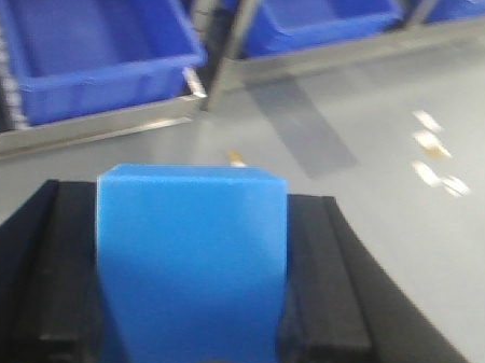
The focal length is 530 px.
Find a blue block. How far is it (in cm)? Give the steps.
Pixel: (192, 236)
Edge pixels: (97, 266), (285, 268)
Apparent size = sqrt((285 - 97)**2 + (268 - 266)**2) = 188 px
Real size ~ 3.4 cm
Distance = focal length * real size / apparent size = 530 * 3.4 / 188 = 9.6 cm
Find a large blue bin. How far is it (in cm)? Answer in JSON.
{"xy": [318, 1], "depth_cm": 145.2}
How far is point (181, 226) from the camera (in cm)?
9.6
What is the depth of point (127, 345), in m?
0.098
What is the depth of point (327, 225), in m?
0.105
